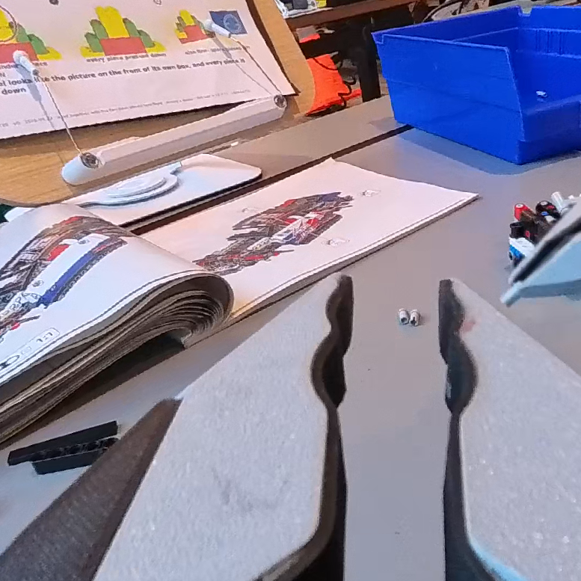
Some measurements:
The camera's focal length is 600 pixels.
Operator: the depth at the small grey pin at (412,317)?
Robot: Looks like 33.5 centimeters.
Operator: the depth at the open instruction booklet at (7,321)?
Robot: Looks like 36.6 centimeters.
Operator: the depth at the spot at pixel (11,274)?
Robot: Looks like 41.2 centimeters.
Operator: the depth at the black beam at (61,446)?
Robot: Looks like 30.1 centimeters.
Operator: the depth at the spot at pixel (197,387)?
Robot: Looks like 10.0 centimeters.
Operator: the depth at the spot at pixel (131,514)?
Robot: Looks like 7.8 centimeters.
